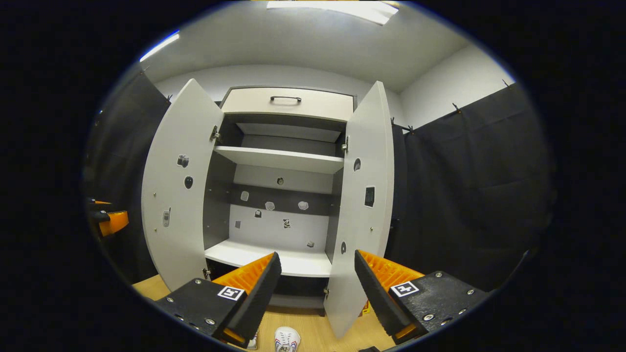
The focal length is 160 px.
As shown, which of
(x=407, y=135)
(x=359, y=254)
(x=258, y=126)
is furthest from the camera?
(x=407, y=135)

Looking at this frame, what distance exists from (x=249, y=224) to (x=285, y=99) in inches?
26.54

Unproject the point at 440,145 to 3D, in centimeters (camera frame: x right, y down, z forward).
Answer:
(87.4, -27.2, 76.9)

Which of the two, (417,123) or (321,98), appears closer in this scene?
(321,98)

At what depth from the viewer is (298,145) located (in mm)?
786

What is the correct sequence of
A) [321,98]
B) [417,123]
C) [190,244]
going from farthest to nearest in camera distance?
[417,123]
[321,98]
[190,244]

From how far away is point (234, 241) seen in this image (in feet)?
2.11

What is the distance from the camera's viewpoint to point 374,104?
1.021 feet

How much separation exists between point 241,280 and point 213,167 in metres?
0.57

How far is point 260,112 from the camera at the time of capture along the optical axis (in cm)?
51.2

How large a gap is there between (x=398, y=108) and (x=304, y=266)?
2157 mm

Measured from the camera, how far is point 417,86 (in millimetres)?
1315

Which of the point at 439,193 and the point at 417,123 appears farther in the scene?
the point at 417,123

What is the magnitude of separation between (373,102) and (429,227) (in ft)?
3.03

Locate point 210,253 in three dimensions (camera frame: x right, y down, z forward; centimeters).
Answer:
(-40.5, 32.6, 44.1)

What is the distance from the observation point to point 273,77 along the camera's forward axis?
145.8cm

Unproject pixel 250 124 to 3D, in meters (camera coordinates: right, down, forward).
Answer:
(-0.286, -0.288, 0.620)

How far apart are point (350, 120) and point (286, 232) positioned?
63.8 cm

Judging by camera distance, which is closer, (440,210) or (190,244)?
(190,244)

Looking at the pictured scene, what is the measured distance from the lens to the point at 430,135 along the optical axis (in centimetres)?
86.5

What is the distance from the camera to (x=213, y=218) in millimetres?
537

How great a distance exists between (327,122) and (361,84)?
171.2 centimetres

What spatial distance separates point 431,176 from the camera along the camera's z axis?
0.83 metres
